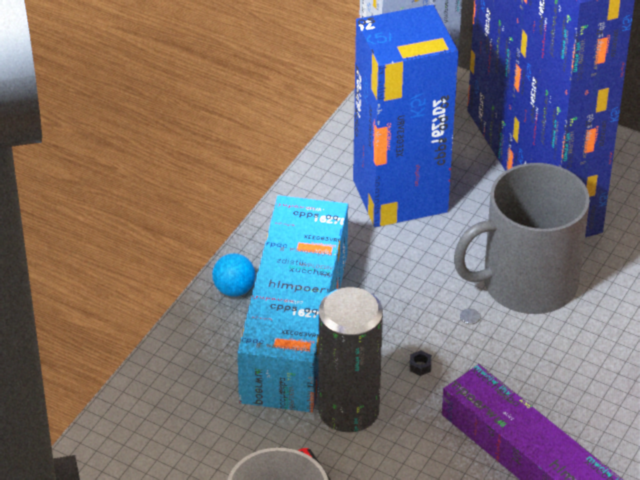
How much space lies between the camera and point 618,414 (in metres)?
1.885

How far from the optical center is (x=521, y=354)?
1.934 m

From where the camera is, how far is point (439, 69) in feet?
6.326

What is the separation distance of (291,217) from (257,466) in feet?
0.984

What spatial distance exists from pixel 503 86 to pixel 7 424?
0.757 metres

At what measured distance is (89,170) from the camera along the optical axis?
125.78 inches

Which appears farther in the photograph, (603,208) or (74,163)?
(74,163)

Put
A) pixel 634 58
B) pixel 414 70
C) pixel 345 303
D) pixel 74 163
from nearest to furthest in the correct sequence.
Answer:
pixel 345 303
pixel 414 70
pixel 634 58
pixel 74 163

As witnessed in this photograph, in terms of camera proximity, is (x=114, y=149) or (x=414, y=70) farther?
(x=114, y=149)

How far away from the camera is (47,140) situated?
3.241 meters

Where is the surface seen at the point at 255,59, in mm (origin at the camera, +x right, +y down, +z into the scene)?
(-100, -281, 3374)

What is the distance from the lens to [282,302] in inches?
74.22

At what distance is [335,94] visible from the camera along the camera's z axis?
10.881 ft

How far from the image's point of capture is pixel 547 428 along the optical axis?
5.988ft

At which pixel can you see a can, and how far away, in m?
(349, 359), 1.796 m

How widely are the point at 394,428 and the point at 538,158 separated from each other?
30.6 centimetres

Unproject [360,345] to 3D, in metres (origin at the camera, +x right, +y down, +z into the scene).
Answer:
(0.033, 0.087, 1.786)

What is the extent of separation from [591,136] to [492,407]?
0.899 feet
